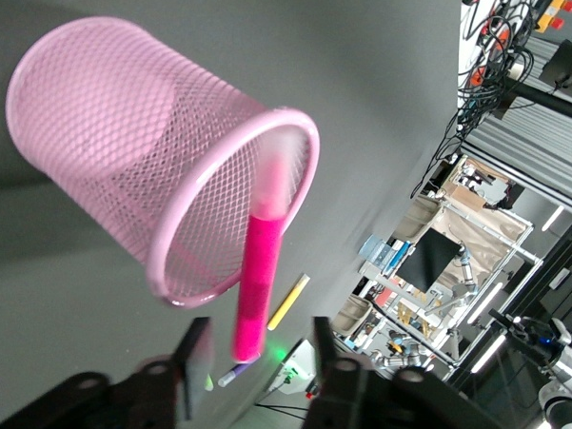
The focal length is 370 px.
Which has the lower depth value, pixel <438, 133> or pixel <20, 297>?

Pixel <20, 297>

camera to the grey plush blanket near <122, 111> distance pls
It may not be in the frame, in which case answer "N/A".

N/A

